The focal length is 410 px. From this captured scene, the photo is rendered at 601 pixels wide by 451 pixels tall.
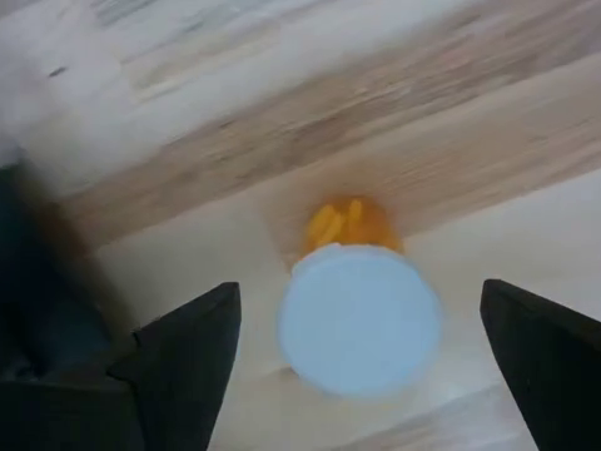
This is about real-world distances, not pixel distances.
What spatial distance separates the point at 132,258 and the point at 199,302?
0.095m

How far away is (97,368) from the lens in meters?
0.063

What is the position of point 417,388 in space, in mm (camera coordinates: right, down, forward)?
(56, 78, 190)

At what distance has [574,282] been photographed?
16.8cm

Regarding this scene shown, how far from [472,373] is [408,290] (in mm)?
117

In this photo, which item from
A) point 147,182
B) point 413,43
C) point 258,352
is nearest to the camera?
point 413,43

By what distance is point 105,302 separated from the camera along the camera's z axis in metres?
0.181

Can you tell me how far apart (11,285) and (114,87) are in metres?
0.083

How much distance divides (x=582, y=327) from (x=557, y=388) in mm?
13

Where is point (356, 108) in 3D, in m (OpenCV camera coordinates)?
(0.021, -0.043, 0.148)

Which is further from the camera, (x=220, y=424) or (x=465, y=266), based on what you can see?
(x=220, y=424)

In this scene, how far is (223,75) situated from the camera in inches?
5.76

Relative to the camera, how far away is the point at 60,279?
0.158 metres

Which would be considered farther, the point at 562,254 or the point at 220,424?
the point at 220,424

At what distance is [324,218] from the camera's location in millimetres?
155

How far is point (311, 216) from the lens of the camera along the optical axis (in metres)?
0.163

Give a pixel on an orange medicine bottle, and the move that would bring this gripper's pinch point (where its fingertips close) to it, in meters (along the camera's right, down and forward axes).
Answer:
(357, 318), offset (-0.003, 0.003, -0.010)

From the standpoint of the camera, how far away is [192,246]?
17.0 centimetres
